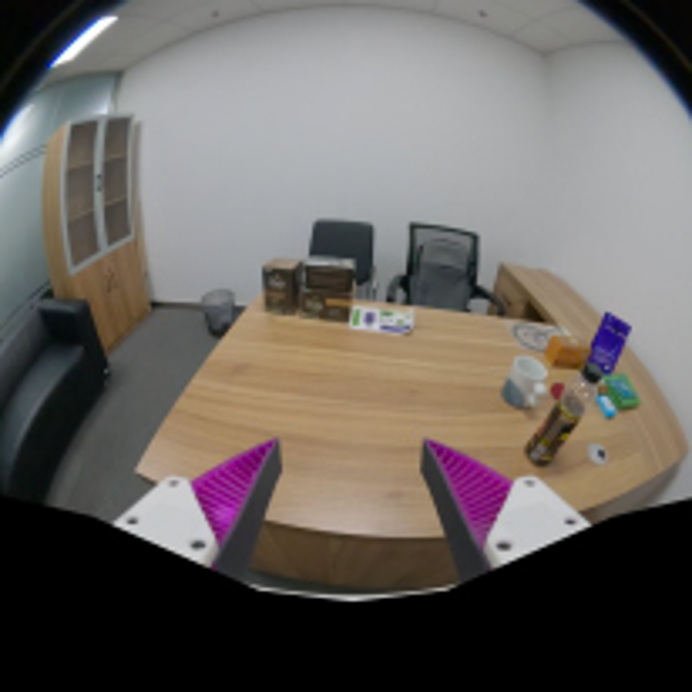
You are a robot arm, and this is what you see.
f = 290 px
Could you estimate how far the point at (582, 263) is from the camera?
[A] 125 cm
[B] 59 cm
[A]
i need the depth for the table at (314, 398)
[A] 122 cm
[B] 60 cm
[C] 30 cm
[B]
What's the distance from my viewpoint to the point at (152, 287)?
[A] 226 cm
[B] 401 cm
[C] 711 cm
[A]
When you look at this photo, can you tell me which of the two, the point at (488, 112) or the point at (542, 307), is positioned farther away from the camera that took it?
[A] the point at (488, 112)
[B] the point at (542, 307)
[A]
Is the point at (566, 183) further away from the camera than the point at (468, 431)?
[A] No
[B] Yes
[B]
